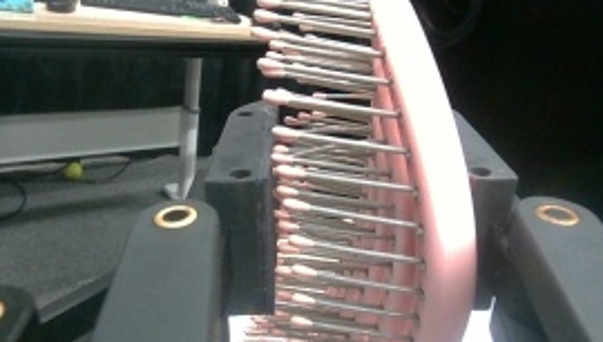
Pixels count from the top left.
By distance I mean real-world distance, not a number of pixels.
Euclidean distance the spot at pixel (452, 175) to the spot at pixel (70, 197) ... 1.93m.
the spot at pixel (45, 195) distance from viewpoint ... 1.78m.
foreground pick, the spot at pixel (237, 86) vs the spot at pixel (5, 155) ... The spot at pixel (5, 155).
more distant of the spot at pixel (70, 197) / the spot at pixel (41, 264) ... The spot at pixel (70, 197).
camera-to-spot at pixel (43, 5) distance ... 1.15m.
line length the spot at pixel (237, 86) to the spot at pixel (5, 155) ... 1.02m.
